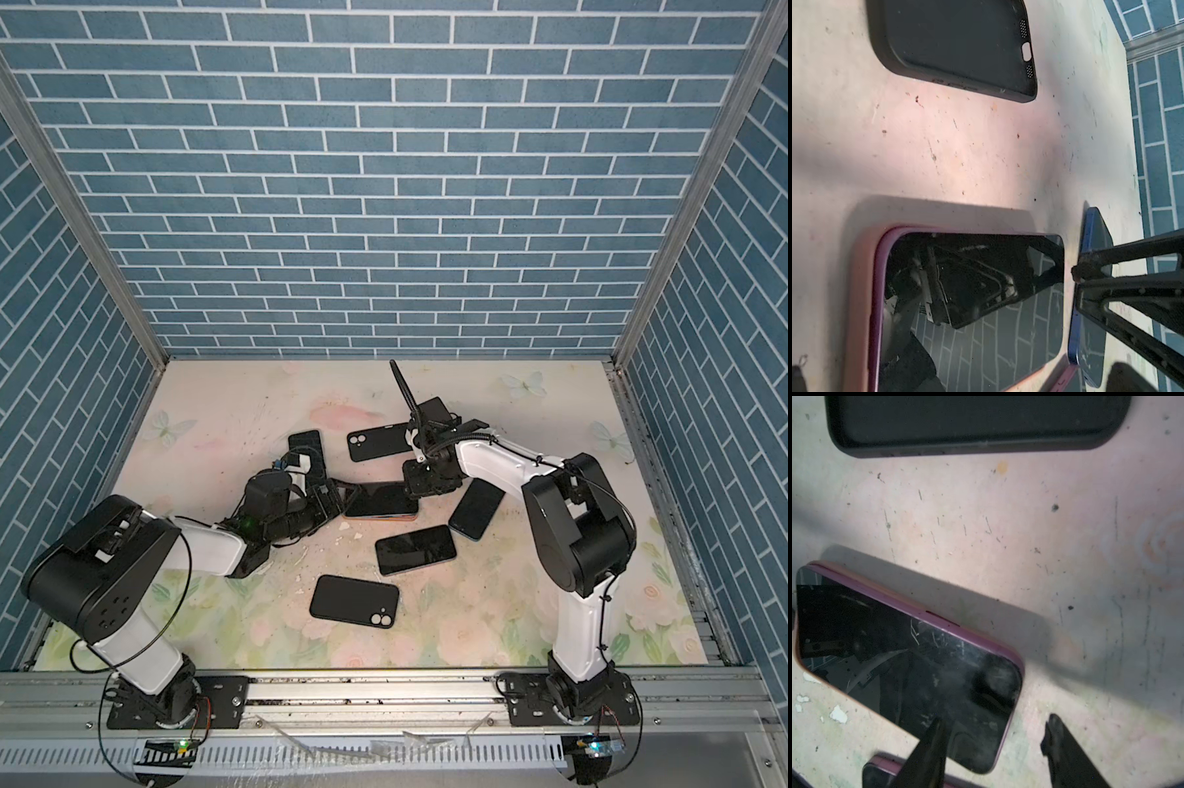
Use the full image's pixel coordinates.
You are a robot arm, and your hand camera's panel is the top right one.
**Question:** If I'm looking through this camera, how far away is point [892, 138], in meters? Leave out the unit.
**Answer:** 0.135

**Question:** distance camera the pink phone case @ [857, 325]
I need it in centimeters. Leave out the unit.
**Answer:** 10.6

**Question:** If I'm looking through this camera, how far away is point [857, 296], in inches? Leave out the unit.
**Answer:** 4.3

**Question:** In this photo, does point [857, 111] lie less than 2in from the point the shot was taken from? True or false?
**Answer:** False.

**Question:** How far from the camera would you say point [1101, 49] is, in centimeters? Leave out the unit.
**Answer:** 50.7

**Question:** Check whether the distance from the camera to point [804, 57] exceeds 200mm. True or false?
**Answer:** False.

